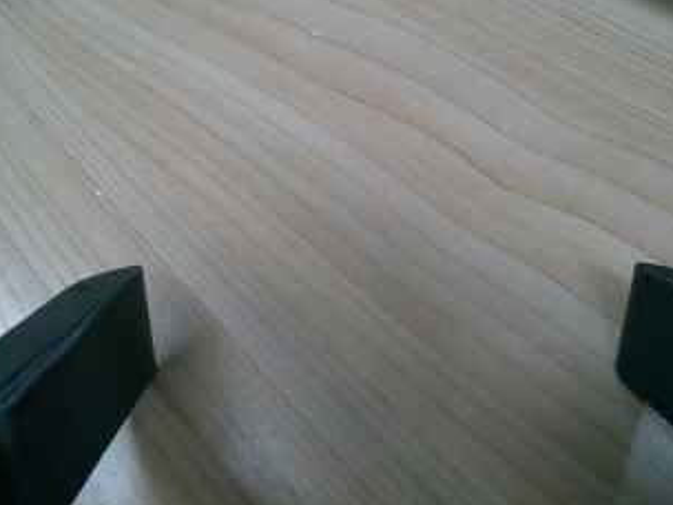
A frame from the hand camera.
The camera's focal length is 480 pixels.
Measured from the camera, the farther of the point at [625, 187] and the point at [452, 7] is the point at [452, 7].
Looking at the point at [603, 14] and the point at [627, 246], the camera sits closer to the point at [627, 246].
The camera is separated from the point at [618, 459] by 8.7 cm.
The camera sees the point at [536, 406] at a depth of 9.1 cm.
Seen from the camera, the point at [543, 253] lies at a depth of 10.5 cm.
